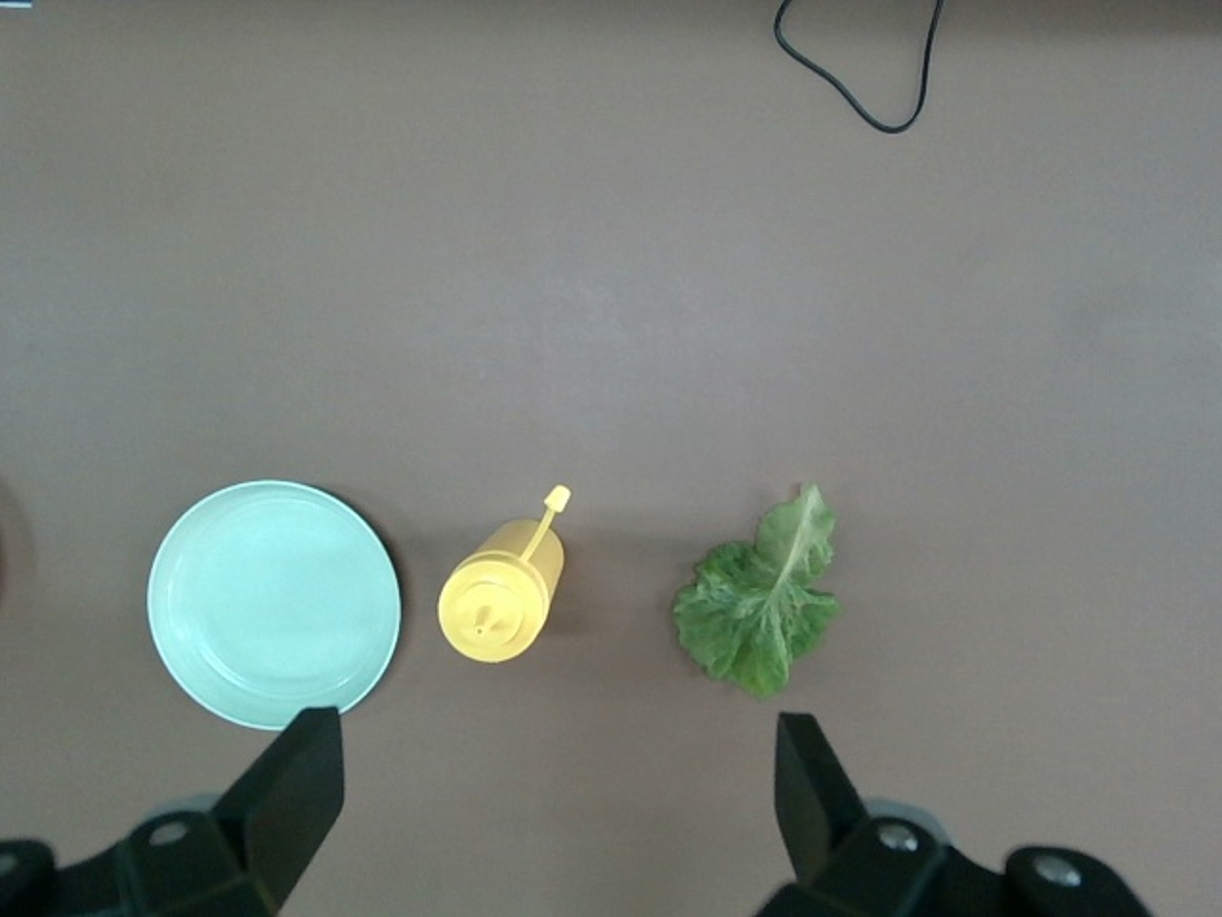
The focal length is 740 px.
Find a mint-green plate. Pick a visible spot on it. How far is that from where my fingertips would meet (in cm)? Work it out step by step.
Where the fingertips would meet: at (566, 730), depth ≈ 16.4 cm
Mint-green plate: at (273, 587), depth ≈ 59.0 cm
Ahead = object depth - fingertip depth = 59.0 - 16.4 = 42.6 cm
Right of the fingertips ≈ -26.3 cm
Down from the fingertips ≈ 4.1 cm
Total distance = sqrt(ahead^2 + right^2 + down^2) = sqrt(42.6^2 + (-26.3)^2 + 4.1^2) = 50.2 cm
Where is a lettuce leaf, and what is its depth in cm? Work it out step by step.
Position in the image: (749, 616)
Edges: (701, 664), (832, 533)
Size in pixels = sqrt((832 - 701)^2 + (664 - 533)^2) = 185 px
Real size ≈ 14.7 cm
Distance = focal length * real size / size in pixels = 740 * 14.7 / 185 = 58.8 cm
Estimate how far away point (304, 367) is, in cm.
58.5
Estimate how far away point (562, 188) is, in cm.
57.4
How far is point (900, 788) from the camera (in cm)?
60.6
